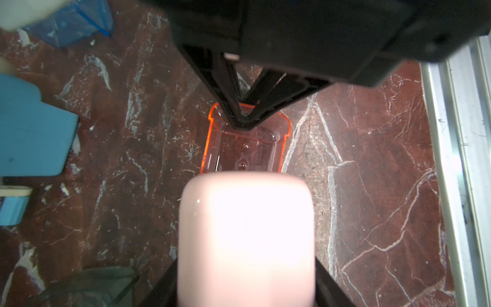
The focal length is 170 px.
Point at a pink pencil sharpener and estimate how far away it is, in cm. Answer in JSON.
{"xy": [245, 239], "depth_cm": 6.1}
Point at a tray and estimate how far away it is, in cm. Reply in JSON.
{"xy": [244, 148], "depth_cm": 14.6}
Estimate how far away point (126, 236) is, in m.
0.137
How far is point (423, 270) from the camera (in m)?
0.135
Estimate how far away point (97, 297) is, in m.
0.132
